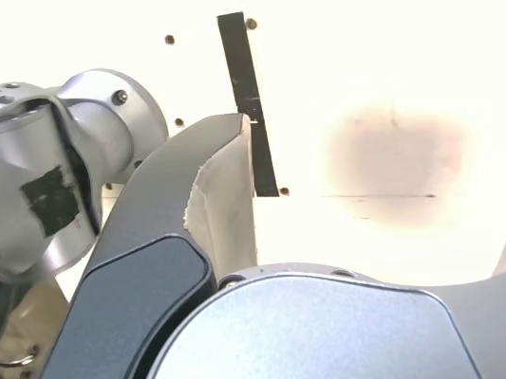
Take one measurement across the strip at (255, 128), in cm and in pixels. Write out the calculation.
Real size ≈ 14.9 cm
Opposite edges: (230, 14), (270, 196)
Size in pixels = √((270 − 230)² + (196 − 14)²) = 186 px
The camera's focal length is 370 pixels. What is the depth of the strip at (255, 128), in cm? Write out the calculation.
Depth = focal length × real size ÷ size in pixels = 370 × 14.9 ÷ 186 = 29.6 cm
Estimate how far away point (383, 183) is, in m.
0.282
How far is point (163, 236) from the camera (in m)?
0.073
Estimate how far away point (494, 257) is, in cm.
28.4
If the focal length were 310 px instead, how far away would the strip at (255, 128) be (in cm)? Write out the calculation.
Depth = focal length × real size ÷ size in pixels = 310 × 14.9 ÷ 186 = 24.8 cm
